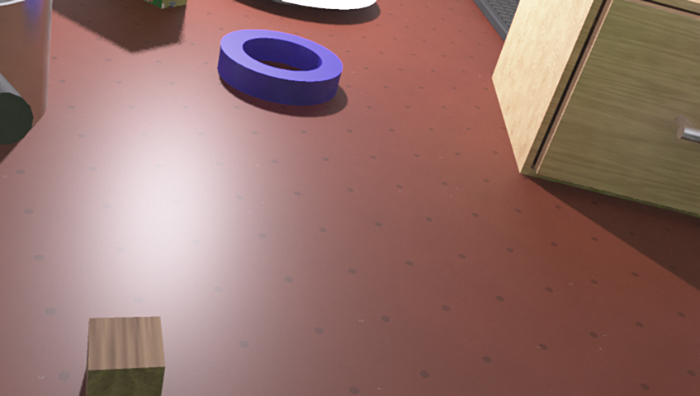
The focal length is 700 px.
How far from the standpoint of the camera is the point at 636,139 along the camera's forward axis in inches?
22.78

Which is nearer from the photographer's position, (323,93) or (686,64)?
(686,64)

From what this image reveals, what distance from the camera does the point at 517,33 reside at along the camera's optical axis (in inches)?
29.30

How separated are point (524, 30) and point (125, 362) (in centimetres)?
55.6

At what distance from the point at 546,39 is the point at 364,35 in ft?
0.84

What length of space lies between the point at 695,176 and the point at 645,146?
0.05m

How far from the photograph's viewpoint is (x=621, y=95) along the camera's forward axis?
0.56 m

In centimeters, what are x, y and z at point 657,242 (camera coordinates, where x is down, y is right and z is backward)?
(3.6, 24.9, -56.6)

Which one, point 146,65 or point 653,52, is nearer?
point 653,52

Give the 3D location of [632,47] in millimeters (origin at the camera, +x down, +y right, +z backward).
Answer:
(-116, 218, -539)

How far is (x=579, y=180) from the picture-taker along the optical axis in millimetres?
601

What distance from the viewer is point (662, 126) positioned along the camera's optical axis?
1.874 ft

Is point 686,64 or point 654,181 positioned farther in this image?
point 654,181

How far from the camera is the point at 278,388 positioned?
1.131ft

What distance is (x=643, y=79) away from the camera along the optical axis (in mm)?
552

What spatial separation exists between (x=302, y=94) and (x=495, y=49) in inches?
15.09

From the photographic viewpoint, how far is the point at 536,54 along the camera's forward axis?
2.136ft
